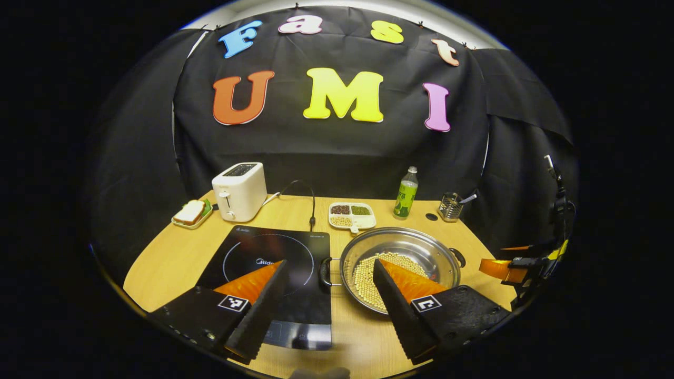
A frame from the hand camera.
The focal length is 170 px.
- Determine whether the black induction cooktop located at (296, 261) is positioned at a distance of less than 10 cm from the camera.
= No.
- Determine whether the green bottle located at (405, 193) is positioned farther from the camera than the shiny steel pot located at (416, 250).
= Yes.
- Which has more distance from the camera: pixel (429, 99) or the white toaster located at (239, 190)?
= pixel (429, 99)
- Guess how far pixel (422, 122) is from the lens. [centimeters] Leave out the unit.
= 68.6
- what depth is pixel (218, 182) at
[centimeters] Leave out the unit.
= 43.2
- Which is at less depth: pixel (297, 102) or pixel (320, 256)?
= pixel (320, 256)
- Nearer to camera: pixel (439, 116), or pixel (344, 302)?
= pixel (344, 302)
